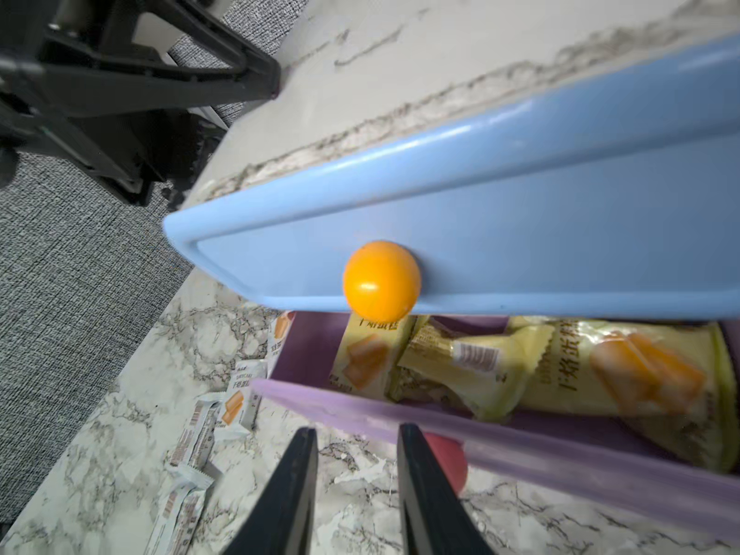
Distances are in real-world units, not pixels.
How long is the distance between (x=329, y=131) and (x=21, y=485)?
777 mm

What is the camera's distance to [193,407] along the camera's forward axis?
1.307 ft

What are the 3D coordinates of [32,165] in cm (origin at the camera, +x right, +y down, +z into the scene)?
(-53.7, -16.5, 46.2)

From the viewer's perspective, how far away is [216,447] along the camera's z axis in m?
0.342

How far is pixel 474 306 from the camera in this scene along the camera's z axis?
0.343ft

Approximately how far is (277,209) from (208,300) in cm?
50.1

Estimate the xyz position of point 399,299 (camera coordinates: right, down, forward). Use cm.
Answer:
(0.8, 0.5, 8.7)

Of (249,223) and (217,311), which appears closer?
(249,223)

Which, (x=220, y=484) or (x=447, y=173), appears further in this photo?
(x=220, y=484)

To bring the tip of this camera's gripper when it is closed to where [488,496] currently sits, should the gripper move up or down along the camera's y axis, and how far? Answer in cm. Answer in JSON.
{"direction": "down", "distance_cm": 8.7}

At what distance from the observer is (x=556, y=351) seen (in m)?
0.147

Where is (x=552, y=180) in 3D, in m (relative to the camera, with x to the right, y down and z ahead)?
(0.041, -0.020, 0.071)

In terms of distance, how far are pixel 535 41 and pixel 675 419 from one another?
0.141m

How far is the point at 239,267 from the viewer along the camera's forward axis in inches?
5.20

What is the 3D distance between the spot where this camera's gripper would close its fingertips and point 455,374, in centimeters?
8.2

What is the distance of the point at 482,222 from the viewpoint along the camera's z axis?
0.279 ft

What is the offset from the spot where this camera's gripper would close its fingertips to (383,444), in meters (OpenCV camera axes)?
(0.014, 0.082, 0.168)

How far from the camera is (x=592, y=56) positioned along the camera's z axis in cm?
6.1

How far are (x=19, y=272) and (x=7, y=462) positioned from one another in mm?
285

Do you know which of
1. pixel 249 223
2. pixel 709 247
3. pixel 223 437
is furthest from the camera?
pixel 223 437

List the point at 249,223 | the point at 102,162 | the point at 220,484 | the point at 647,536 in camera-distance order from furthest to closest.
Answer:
1. the point at 220,484
2. the point at 647,536
3. the point at 102,162
4. the point at 249,223

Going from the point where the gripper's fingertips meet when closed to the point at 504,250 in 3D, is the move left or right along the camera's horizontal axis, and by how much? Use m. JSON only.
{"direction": "right", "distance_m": 0.042}

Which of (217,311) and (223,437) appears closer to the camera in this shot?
(223,437)

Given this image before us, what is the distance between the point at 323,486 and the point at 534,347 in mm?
216

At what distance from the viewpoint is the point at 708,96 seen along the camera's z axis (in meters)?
0.054

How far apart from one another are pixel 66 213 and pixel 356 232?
65.9 centimetres

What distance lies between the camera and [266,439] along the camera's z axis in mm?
318
